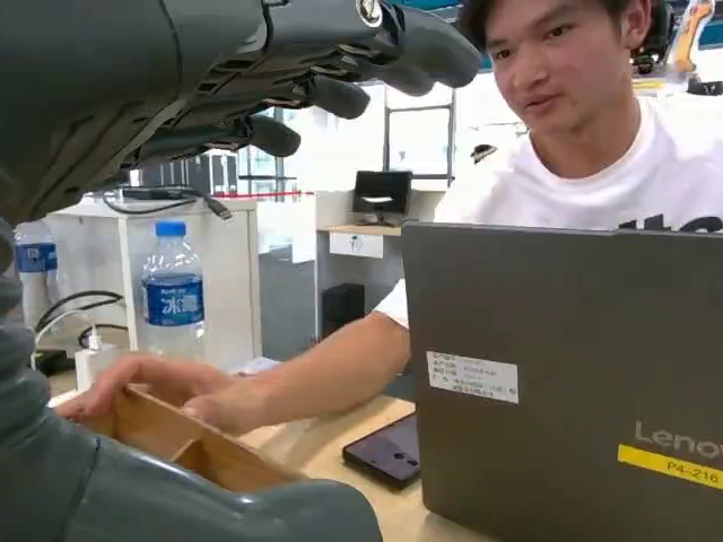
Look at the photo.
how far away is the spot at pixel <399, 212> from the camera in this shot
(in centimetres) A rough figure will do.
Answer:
It's roughly 292 centimetres from the lens.
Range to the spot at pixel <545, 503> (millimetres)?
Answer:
Close to 329 millimetres.
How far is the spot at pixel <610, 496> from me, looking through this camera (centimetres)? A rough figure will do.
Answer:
Depth: 30 centimetres.
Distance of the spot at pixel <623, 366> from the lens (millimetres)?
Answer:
272 millimetres, roughly.
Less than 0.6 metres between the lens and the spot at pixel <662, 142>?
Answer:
yes
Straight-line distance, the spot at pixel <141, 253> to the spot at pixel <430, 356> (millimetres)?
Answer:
approx 367 millimetres
